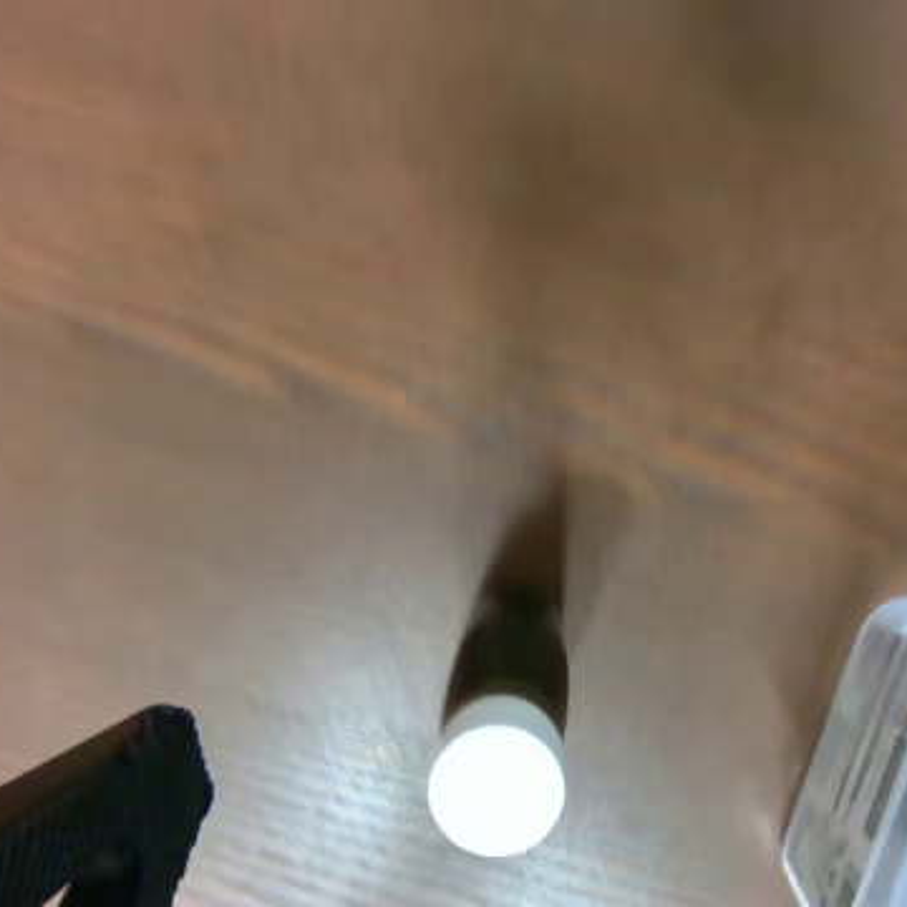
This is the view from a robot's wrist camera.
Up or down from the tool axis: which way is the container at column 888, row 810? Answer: down
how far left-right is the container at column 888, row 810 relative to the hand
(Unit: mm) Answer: right by 87 millimetres
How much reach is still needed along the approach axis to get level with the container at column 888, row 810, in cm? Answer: 8.8 centimetres
